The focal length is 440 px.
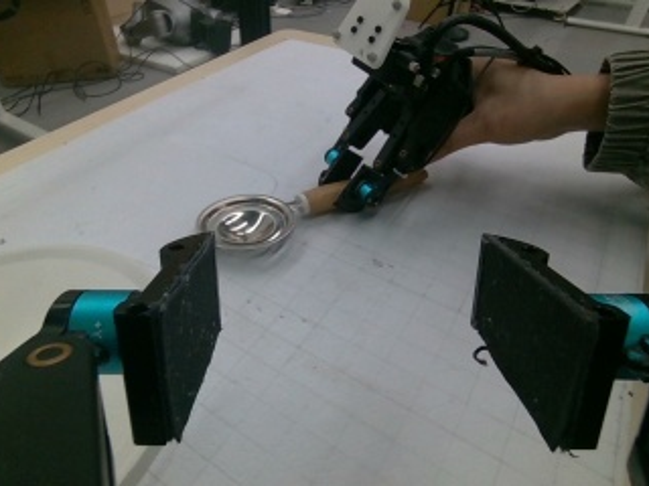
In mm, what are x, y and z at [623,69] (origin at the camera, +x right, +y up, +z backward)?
(212, 123, -320)

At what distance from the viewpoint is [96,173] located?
1.278ft

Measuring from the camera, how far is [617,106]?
318 mm

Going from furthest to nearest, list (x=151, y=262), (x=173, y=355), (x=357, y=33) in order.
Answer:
(x=151, y=262)
(x=357, y=33)
(x=173, y=355)

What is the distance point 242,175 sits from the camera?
0.394 meters

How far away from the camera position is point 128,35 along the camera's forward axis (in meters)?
2.295

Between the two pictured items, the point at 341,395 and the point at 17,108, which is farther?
the point at 17,108

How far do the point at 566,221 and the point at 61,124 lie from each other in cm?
192.8

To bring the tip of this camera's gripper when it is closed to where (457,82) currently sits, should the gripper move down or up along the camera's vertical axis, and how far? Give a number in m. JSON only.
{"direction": "up", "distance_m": 0.114}

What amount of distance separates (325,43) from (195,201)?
438 millimetres

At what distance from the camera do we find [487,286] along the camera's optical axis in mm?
103

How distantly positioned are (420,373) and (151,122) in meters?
0.384

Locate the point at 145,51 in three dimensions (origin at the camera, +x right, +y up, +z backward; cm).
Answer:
(-94.7, 101.2, -225.4)

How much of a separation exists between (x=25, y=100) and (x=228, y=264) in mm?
2139

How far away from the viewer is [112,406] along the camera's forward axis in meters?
0.217

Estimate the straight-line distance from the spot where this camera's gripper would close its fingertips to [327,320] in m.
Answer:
0.167

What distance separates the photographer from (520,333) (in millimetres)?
89

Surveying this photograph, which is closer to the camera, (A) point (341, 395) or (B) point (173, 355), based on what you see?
(B) point (173, 355)

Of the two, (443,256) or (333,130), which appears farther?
(333,130)

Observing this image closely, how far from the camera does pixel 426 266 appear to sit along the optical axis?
315 millimetres

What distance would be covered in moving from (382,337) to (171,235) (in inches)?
6.88

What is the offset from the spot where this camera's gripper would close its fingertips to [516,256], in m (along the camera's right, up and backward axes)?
(0.034, 0.003, 0.022)

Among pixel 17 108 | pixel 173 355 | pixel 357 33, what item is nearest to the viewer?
pixel 173 355

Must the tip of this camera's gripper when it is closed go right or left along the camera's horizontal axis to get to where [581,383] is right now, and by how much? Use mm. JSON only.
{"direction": "right", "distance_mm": 35}

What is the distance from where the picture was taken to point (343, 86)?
55.4 cm

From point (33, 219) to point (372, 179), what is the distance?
269 mm

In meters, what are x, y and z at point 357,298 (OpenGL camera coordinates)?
(0.021, -0.036, -0.289)
